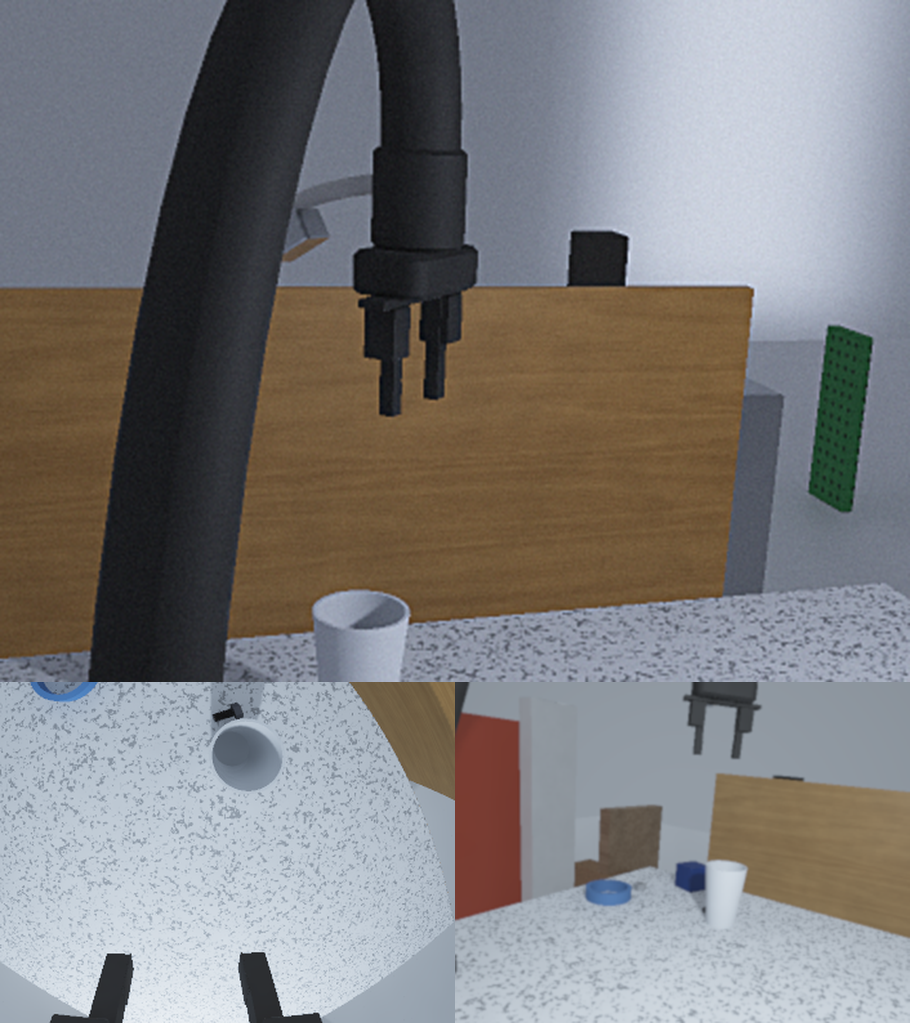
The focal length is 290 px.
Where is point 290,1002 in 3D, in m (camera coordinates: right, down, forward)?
(0.160, 0.338, 0.602)

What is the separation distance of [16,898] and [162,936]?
0.907 ft

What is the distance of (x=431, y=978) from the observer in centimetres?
191.2

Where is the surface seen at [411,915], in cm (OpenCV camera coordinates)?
(40.1, 11.4, 53.2)

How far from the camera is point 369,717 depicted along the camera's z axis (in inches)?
14.39

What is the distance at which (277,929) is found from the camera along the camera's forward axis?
501 mm

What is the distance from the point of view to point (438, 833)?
1.334 metres

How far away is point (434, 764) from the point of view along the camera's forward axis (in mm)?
784

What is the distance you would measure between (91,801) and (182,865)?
0.163 m

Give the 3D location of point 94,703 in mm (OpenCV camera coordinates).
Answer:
(-158, -201, 316)

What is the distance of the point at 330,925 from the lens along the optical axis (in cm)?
51.3

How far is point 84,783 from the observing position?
0.357 m

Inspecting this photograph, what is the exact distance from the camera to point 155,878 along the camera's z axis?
0.431m

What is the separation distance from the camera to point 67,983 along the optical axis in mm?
510

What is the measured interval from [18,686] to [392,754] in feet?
1.776

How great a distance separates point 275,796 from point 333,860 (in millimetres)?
145
